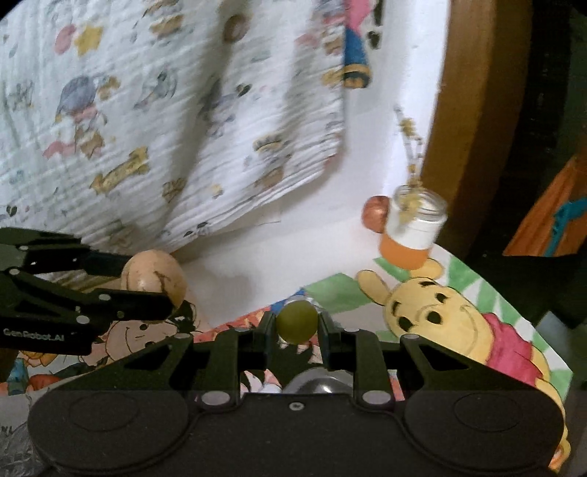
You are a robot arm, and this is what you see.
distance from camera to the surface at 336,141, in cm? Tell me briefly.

Estimated at 35.4 centimeters.

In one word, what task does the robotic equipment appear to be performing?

Grasping

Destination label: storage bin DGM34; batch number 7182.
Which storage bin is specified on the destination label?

The label specifies storage bin DGM34.

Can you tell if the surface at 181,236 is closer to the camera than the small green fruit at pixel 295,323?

no

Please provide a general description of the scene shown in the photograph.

A black robotic gripper is positioned over a surface covered with a colourful cartoon print, with a small round green object between its fingers. A pale cloth with printed figures hangs at the upper left, and a glass jar stands near a brown, rounded object. Another black gripper at the left is near a round, pale brown object.

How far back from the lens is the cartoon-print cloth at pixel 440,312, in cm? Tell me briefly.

About 32.7 centimeters from the camera.

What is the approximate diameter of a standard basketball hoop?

About 46 centimetres (18 inches)

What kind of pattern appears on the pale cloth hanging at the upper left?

The cloth bears a pattern of small, colourful cartoon-like figures.

